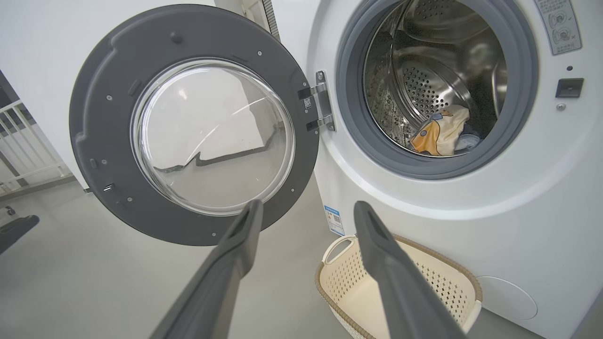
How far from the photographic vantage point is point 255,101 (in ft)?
1.33

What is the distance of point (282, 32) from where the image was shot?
477mm

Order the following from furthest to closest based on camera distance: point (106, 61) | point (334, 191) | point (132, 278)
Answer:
point (132, 278)
point (334, 191)
point (106, 61)

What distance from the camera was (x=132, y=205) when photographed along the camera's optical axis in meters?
0.38

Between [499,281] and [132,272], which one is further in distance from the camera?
[132,272]

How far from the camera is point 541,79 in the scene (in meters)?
0.25

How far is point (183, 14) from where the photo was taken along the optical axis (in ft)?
1.13

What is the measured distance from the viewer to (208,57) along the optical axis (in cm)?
37.9

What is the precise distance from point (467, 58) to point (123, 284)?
1.25m

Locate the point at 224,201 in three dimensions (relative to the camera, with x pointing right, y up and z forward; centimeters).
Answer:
(-14.5, -6.3, 44.0)

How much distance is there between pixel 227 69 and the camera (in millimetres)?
379

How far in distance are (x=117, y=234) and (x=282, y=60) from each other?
122.2 cm

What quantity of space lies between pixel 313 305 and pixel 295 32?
622 mm

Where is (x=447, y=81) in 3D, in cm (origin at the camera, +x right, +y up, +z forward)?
(39.1, 23.1, 60.4)

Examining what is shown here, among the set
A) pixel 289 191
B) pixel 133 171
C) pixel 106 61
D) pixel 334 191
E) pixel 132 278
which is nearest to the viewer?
pixel 106 61

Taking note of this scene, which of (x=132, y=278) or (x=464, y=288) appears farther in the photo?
(x=132, y=278)

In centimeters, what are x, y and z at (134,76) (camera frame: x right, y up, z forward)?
(-25.0, 13.8, 34.0)

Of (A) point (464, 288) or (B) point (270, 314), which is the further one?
(B) point (270, 314)

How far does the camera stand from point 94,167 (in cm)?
34.3

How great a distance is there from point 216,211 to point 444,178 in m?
0.42

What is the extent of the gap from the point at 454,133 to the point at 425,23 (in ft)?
0.97

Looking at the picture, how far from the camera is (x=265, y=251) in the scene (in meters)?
0.77

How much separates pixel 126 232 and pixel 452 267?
1.32 meters
